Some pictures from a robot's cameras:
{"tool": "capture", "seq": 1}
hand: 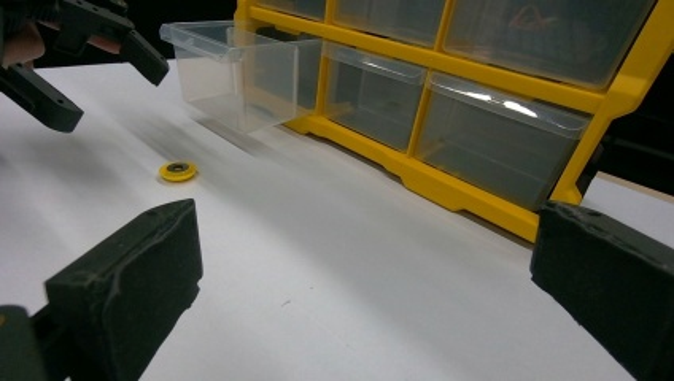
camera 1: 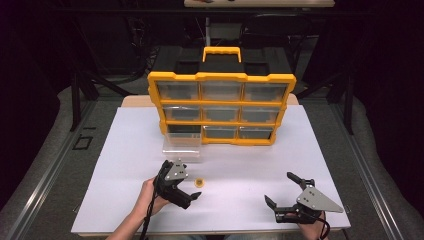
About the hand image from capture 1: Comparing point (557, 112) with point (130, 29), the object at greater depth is point (130, 29).
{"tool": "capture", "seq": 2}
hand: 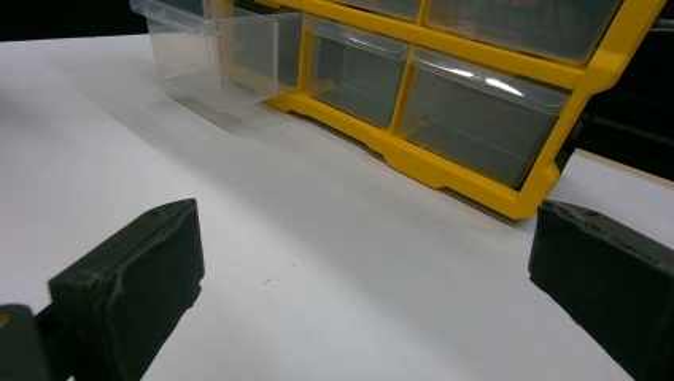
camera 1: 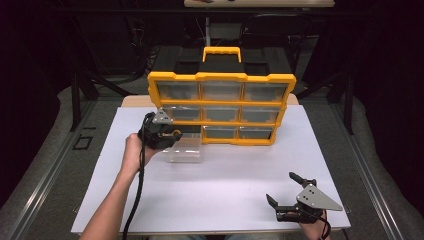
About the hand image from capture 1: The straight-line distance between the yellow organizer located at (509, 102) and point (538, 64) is 30 mm.
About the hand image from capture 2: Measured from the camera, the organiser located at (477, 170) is 284 mm away.
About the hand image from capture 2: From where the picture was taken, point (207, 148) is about 310 mm away.
